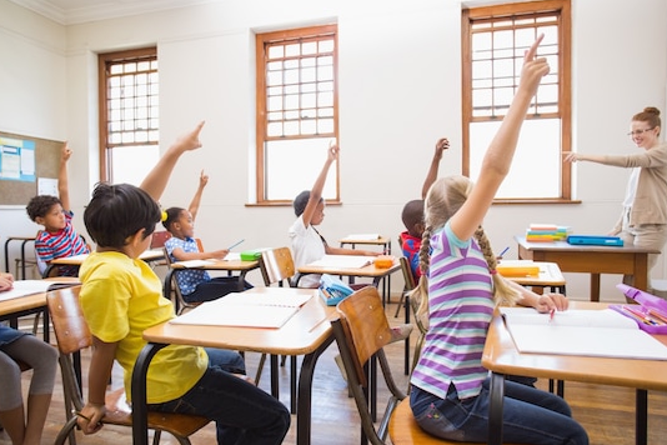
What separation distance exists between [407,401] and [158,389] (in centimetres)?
69

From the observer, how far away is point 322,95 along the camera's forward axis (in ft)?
17.0

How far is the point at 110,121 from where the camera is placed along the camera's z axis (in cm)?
607

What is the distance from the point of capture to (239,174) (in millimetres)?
5296

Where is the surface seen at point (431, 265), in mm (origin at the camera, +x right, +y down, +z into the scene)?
(264, 116, 1226)

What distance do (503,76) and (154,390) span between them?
4455mm

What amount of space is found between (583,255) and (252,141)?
3.77 metres

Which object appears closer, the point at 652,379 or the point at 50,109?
the point at 652,379

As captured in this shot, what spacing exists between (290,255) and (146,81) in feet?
14.1

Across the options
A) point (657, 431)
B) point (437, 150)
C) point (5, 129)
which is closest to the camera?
point (657, 431)

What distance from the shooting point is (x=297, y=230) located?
3.10 metres

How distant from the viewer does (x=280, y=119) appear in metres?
5.33

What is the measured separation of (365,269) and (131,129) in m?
4.72

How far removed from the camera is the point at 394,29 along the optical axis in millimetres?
4762

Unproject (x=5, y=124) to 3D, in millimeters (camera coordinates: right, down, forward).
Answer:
(-3773, -1128, 5275)

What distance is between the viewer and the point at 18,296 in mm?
1663

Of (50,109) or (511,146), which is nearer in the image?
(511,146)

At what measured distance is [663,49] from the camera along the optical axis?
4113mm

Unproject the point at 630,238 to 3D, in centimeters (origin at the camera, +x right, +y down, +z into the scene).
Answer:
(219, 12, 336)

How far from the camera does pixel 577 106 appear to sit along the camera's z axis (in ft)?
14.2

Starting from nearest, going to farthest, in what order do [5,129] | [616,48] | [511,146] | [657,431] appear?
[511,146], [657,431], [616,48], [5,129]

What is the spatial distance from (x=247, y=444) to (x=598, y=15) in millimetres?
4758

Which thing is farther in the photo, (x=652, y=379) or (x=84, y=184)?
(x=84, y=184)
